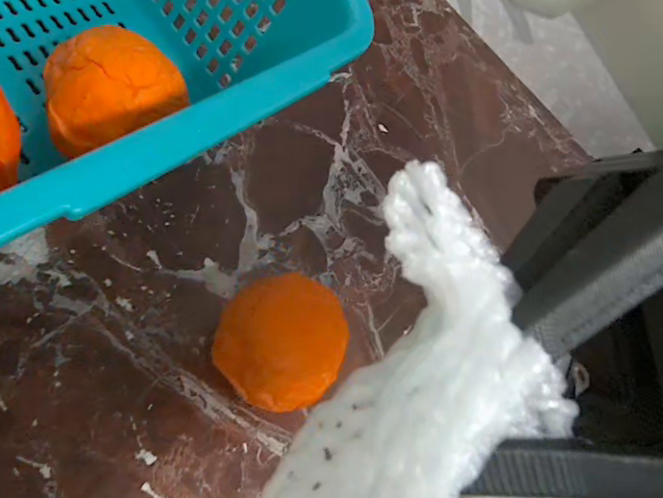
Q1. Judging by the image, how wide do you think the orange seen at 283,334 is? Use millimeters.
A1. 57 mm

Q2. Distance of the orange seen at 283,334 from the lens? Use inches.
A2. 10.8 in

